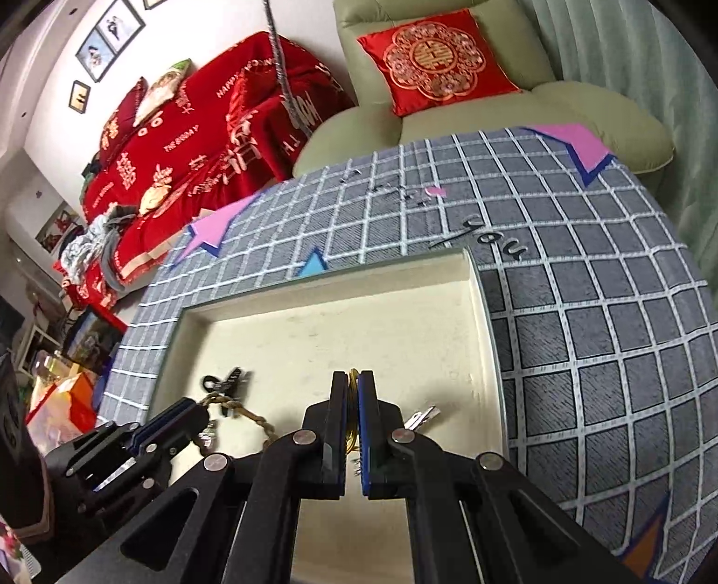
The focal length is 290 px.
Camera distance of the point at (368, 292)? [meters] about 0.23 meters
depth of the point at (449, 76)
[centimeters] about 64 centimeters
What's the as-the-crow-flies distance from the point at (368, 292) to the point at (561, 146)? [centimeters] about 32 centimeters
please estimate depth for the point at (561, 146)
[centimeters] about 27 centimeters
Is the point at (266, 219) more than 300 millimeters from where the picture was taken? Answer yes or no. yes
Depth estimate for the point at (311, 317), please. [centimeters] about 24 centimeters
